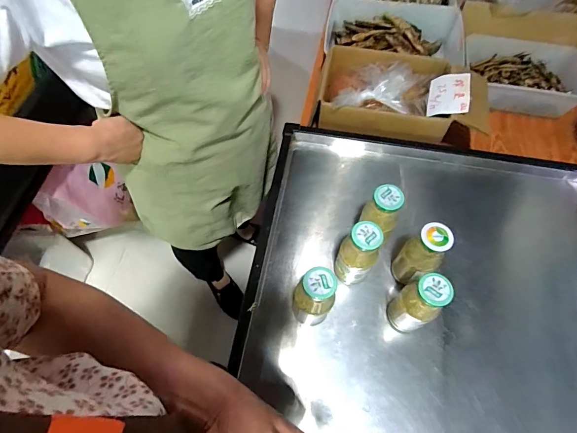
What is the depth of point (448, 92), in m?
0.848
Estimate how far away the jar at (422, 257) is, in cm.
63.2
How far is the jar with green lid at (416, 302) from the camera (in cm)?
58.4
